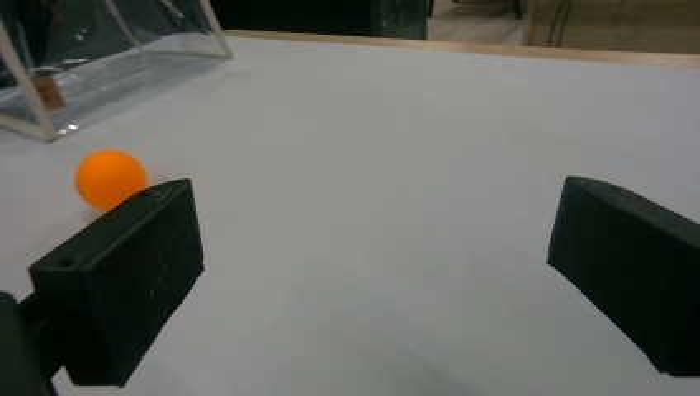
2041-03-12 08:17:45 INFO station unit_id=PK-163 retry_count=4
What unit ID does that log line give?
PK-163
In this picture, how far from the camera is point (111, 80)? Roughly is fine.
It's about 53 cm away.
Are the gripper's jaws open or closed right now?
Open, with a wide gap.
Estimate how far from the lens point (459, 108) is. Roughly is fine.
That's 30 cm.
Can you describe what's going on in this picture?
A gripper with two dark jaws is held over a mostly bare, pale tabletop. A small round orange object sits near the left jaw, and behind it is a clear-sided structure with a light-coloured frame. Past the table's wood-toned edge, part of a room is visible.
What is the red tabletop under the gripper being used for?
The tabletop isn't red; it's pale grey or white.
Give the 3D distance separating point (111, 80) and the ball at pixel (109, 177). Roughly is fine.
~40 cm
